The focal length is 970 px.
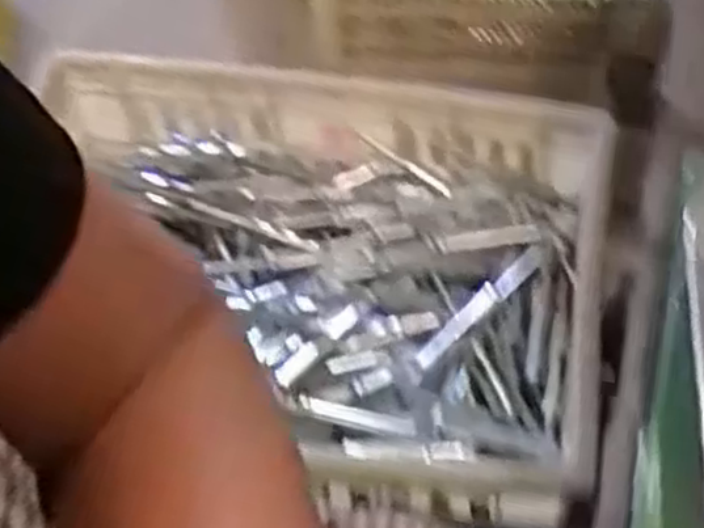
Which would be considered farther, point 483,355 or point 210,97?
point 210,97

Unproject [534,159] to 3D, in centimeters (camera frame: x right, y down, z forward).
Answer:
(16.3, -9.4, 85.7)

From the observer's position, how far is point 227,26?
1.52m

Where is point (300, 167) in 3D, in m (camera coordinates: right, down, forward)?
(-0.045, -0.090, 0.907)

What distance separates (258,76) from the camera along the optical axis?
876mm

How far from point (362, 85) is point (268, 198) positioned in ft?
0.44

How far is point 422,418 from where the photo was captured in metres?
0.76

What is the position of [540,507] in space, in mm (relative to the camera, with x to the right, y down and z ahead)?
(131, 167, 675)

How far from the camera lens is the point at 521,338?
0.77 meters

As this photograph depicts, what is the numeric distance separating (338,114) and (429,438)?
303 millimetres

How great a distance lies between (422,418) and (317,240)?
196 mm

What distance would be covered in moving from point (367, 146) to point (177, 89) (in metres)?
0.18

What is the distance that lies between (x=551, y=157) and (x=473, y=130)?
0.241 feet

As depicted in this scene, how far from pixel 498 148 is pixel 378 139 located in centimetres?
11.0

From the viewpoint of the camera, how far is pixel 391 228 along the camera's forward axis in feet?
2.79

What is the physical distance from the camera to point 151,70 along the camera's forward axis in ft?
2.99

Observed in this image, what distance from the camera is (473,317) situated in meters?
0.78

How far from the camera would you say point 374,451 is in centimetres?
74.6

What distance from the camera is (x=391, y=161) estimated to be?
2.944 ft
